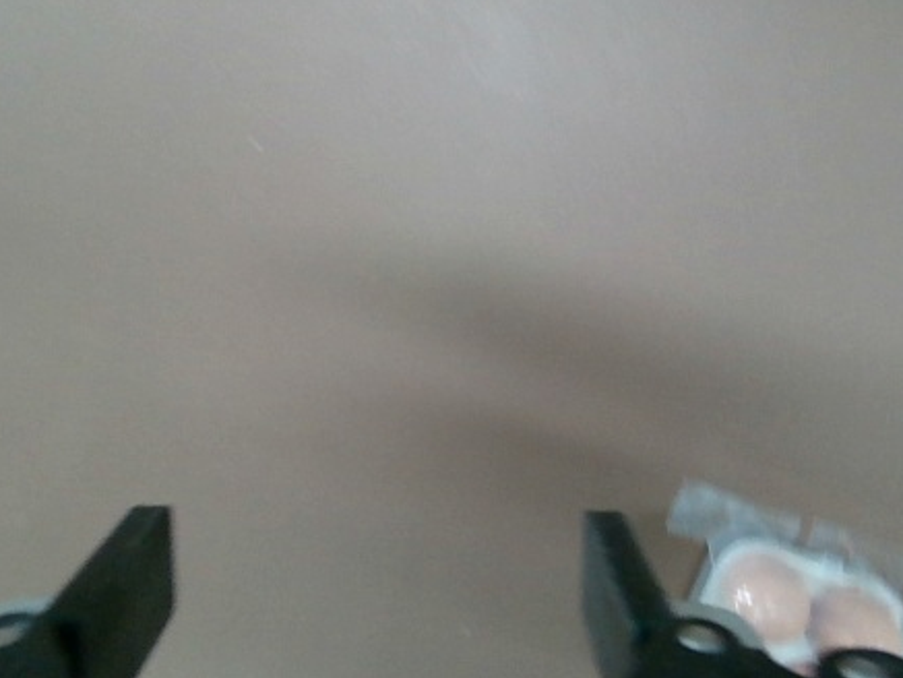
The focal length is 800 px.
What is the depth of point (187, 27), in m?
0.450
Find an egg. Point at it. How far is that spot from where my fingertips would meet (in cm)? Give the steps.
Where the fingertips would meet: pixel (379, 535), depth ≈ 16.4 cm
Egg: pixel (761, 586), depth ≈ 41.3 cm
Ahead = object depth - fingertip depth = 41.3 - 16.4 = 24.9 cm
Right of the fingertips ≈ 18.2 cm
Down from the fingertips ≈ 12.1 cm
Distance = √(ahead² + right² + down²) = √(24.9² + 18.2² + 12.1²) = 33.1 cm
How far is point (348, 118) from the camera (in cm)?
44.5
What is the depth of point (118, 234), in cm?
47.0
